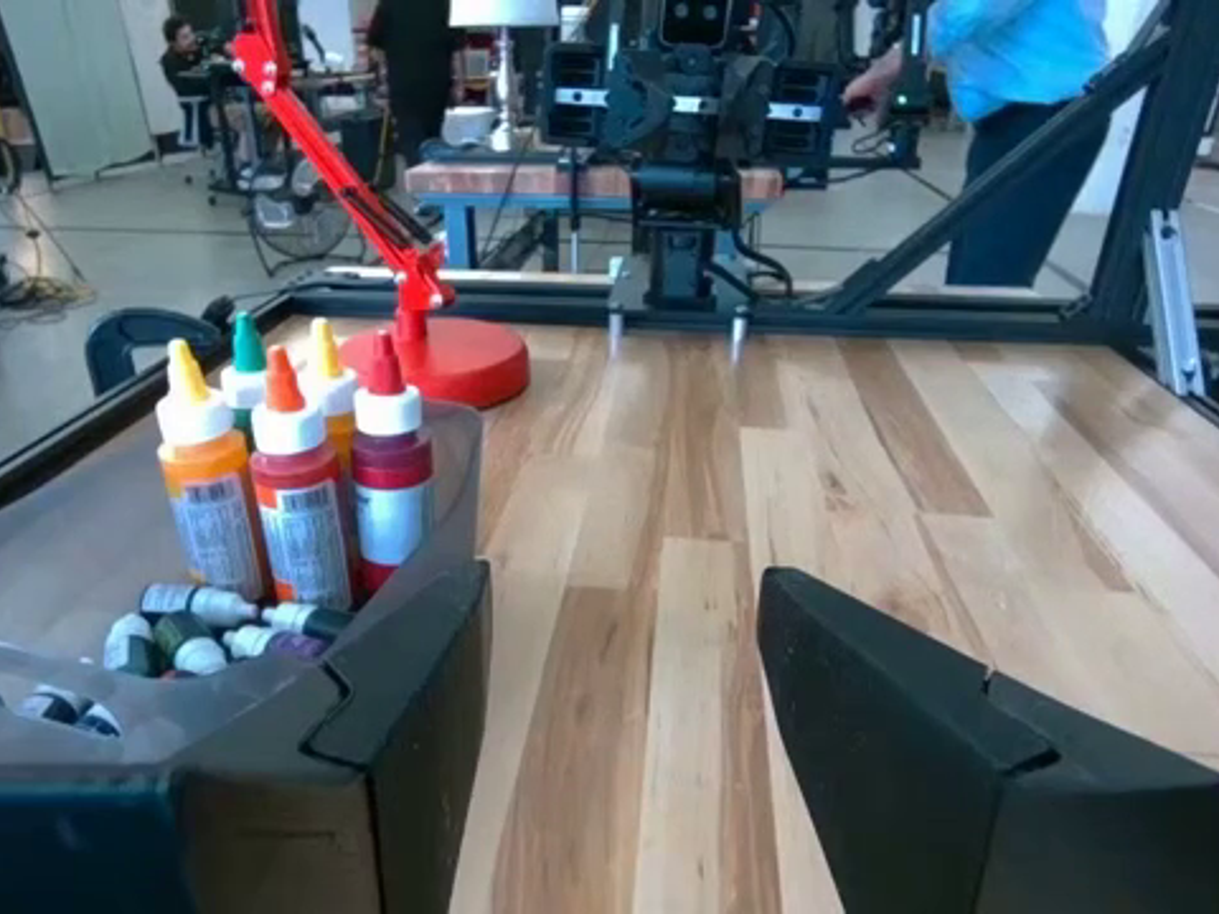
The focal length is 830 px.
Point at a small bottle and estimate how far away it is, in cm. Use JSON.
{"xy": [201, 443], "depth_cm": 33.9}
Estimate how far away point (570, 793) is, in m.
0.275
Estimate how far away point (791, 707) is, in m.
0.095
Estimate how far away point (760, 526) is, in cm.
42.2
